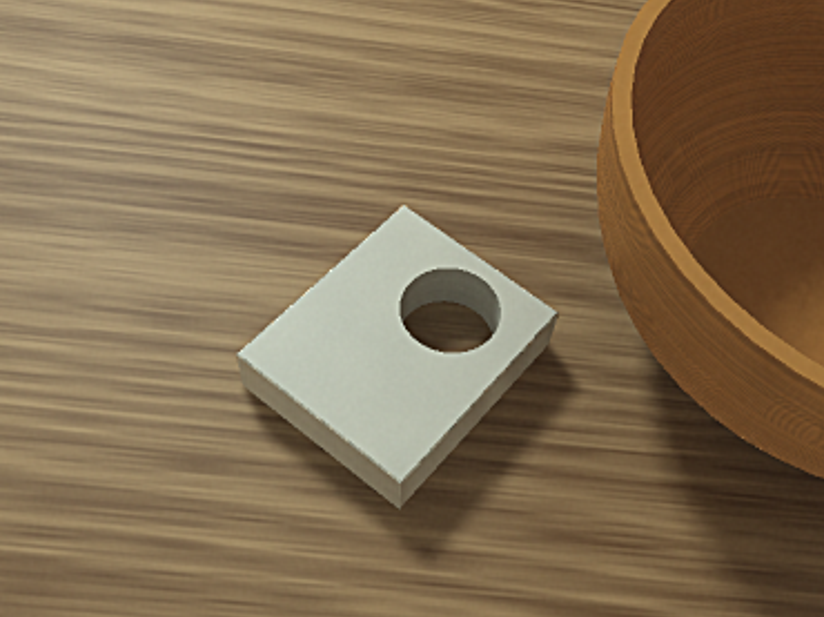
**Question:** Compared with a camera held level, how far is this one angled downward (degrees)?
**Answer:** 56

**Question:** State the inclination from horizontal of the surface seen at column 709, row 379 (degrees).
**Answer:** 80

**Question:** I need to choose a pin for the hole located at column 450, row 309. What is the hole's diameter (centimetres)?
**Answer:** 3

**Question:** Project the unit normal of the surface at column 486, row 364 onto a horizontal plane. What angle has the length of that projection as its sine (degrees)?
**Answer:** 0

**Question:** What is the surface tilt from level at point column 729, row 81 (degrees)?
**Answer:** 62

